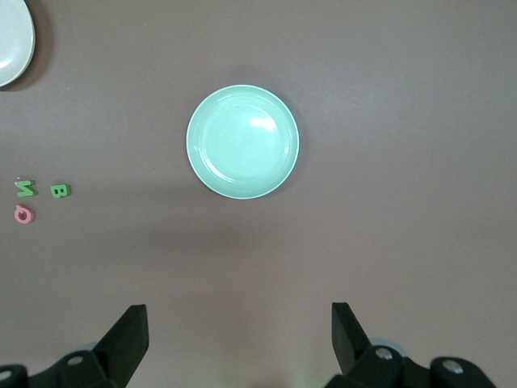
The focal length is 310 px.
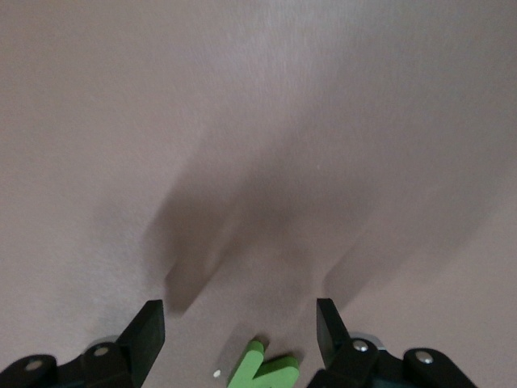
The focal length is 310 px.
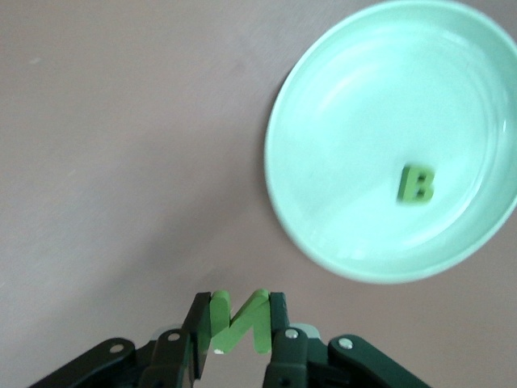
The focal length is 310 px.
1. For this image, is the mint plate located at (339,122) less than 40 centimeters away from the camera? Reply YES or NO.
YES
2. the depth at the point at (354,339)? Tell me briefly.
10.8 centimeters.
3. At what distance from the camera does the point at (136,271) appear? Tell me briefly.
26.1 centimeters, roughly.
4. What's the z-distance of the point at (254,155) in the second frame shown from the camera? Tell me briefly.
14.6 centimeters.
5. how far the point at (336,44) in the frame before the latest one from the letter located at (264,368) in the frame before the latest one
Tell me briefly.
My estimate is 16.6 centimeters.
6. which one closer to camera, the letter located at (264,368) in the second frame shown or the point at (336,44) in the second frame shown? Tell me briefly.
The point at (336,44) in the second frame shown is nearer the lens.
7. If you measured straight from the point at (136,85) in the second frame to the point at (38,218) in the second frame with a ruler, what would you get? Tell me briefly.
Approximately 8.2 centimeters.
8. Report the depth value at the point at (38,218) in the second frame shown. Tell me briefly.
15.3 centimeters or so.
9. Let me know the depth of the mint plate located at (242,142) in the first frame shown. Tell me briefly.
That's 56.9 centimeters.
